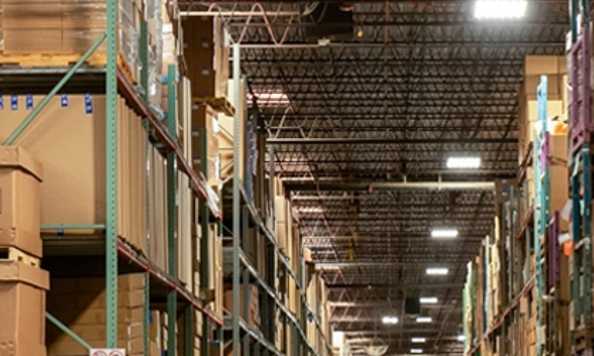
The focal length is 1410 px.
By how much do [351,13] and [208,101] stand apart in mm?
8961

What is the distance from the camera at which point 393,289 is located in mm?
54740

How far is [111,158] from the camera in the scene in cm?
984

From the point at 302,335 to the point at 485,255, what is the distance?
445cm

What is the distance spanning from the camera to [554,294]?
14223 mm

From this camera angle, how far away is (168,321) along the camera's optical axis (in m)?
12.2

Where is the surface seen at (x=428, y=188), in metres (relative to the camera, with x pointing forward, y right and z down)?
(36.52, 3.41, 0.27)

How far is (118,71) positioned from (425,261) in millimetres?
39313

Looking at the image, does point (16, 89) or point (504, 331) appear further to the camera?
point (504, 331)

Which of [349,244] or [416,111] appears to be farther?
[349,244]

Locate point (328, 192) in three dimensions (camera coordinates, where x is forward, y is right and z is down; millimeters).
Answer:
(38447, 859, 410)

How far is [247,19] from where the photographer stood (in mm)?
25404

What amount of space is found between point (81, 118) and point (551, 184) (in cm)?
675

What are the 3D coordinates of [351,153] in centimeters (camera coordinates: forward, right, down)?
(3527, 136, -62)

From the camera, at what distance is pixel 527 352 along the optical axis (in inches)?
693

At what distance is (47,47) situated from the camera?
10.2 metres

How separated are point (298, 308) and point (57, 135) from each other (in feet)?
62.6

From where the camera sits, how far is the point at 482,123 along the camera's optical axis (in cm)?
3247

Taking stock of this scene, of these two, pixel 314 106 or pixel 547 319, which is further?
pixel 314 106

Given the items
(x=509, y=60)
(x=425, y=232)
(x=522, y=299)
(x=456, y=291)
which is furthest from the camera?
(x=456, y=291)

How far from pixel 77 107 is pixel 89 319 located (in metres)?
1.71

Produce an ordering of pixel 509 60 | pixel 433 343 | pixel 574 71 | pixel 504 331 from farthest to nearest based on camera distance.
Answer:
pixel 433 343, pixel 509 60, pixel 504 331, pixel 574 71

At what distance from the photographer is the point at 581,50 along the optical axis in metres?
12.3
